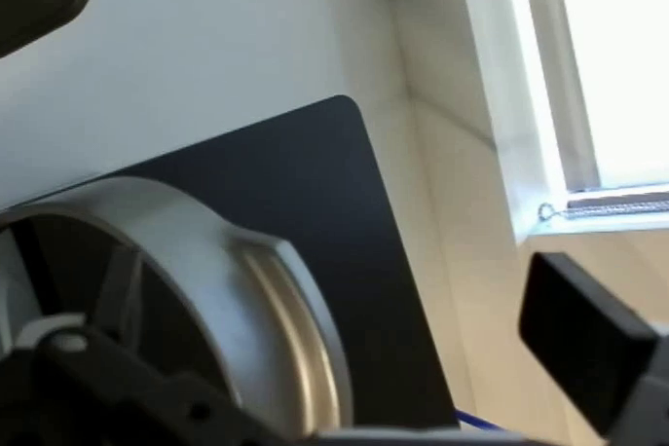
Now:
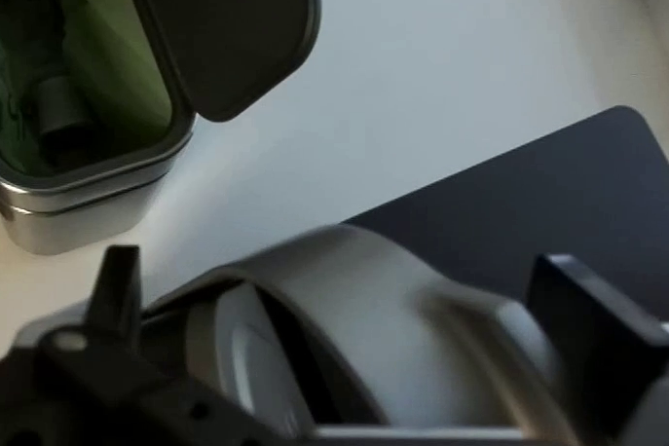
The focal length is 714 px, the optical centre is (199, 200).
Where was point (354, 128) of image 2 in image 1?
[127, 68]
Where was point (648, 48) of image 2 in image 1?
[385, 29]
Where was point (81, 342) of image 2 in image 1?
on the gripper
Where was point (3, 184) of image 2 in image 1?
out of view
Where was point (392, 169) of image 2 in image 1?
[159, 113]
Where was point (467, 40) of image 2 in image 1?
out of view
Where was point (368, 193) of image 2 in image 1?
[134, 133]
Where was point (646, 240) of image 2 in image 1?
[345, 210]
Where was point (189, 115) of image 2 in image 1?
out of view
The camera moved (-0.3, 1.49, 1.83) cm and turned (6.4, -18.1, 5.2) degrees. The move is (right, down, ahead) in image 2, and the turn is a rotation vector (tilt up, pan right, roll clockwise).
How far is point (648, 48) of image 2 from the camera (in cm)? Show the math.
Same point in image 1: (385, 29)
Lens distortion: small
With the camera's turn undone = (385, 29) rotated by (-6.4, 18.1, -5.2) degrees = (633, 65)
Disparity in y = 65 - 48 = 17 px
Pixels from centre = 65 - 200 = -135 px
Depth = (focal length * move down - pixels from centre * move ahead) / disparity = (714 * 1.49 - (-135) * 1.83) / 17 = (1063.86 - (-247.05)) / 17 = 1310.91 / 17 = 77.1 cm
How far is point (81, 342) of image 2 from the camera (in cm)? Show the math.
Same point in image 1: it moves with the camera, so can't triangulate
Depth by eye ≈ 11.6 cm
